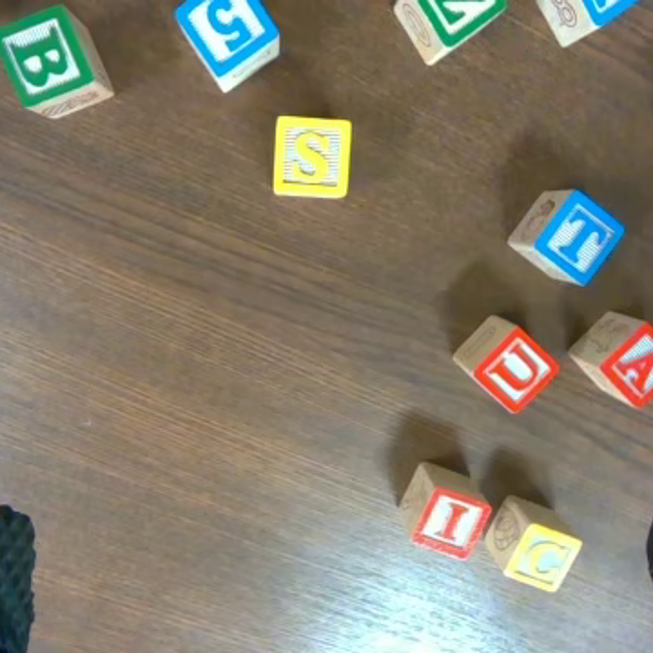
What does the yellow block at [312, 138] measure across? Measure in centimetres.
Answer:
Approximately 3.0 centimeters
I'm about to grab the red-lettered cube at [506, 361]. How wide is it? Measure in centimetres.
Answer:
Approximately 3.9 centimeters
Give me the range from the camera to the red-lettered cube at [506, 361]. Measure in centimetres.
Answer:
Approximately 26.1 centimeters
